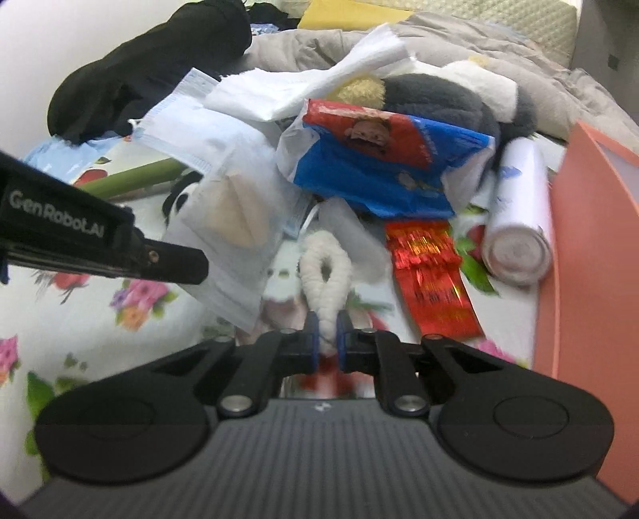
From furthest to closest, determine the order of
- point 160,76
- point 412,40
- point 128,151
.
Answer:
point 412,40 > point 160,76 > point 128,151

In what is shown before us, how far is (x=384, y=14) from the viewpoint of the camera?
118.8 centimetres

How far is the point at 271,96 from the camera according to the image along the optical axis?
23.9cm

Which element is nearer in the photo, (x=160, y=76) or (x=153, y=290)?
(x=153, y=290)

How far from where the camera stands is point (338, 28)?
119.3 cm

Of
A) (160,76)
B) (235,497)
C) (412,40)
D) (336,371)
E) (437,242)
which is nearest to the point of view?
(235,497)

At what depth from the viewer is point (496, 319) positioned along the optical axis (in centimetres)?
18.3

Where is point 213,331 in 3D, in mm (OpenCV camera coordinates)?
(-71, 53, 179)

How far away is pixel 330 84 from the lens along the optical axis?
0.670ft

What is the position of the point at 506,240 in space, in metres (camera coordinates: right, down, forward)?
(0.137, -0.007, 0.192)

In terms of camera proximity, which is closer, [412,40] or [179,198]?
[179,198]

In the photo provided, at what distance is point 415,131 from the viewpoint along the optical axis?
0.591ft

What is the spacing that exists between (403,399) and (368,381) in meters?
0.103

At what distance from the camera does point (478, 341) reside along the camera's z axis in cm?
17.2

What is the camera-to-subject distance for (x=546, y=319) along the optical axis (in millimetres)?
161

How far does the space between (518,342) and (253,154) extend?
0.796 feet

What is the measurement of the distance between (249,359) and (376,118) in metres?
0.159

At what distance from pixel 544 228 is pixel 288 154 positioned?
203 millimetres

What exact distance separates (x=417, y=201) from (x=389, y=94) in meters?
0.088

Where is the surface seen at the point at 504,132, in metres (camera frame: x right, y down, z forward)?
(0.211, -0.137, 0.281)

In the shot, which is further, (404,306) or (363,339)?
(404,306)

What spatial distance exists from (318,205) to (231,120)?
10.3cm

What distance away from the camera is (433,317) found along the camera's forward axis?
178 mm
